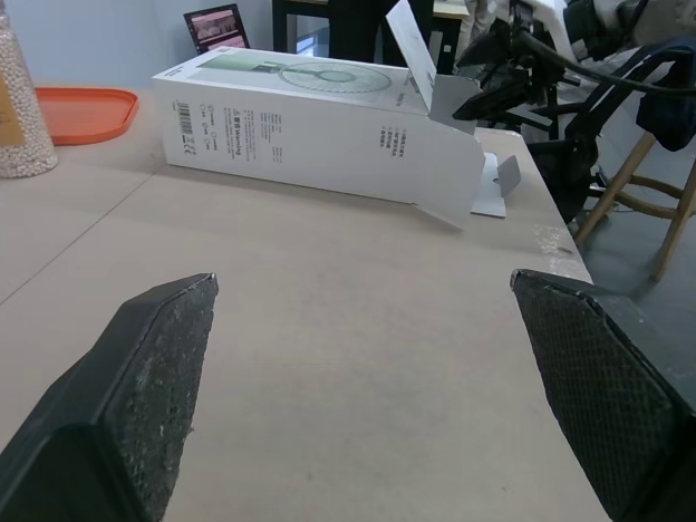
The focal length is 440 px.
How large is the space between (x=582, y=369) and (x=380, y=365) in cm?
17.7

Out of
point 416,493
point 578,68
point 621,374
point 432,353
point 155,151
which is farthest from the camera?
point 155,151

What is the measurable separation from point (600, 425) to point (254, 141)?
14.42 inches

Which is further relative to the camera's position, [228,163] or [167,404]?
[228,163]

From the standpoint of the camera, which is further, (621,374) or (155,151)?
(155,151)

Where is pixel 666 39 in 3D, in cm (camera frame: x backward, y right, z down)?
(-33.8, 24.8, -17.3)

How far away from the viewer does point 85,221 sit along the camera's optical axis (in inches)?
13.24

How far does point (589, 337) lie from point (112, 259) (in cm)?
30.7

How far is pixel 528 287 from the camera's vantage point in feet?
0.315

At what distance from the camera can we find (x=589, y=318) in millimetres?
73

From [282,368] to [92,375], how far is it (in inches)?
7.26

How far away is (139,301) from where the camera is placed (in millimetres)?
74

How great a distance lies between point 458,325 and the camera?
0.278m

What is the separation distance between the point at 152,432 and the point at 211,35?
62.05 inches

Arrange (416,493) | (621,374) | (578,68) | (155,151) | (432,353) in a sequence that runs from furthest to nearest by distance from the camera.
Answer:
(155,151) → (578,68) → (432,353) → (416,493) → (621,374)

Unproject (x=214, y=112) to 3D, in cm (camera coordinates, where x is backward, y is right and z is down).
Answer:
(-38.1, -11.7, -13.0)

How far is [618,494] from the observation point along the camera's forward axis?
0.222 feet

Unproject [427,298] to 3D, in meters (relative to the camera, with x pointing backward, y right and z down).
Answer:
(-0.297, 0.054, 0.025)

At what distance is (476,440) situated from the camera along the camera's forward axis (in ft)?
0.697

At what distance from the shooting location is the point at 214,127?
388 mm

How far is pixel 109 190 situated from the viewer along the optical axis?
376mm

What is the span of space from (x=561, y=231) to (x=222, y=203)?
299 millimetres
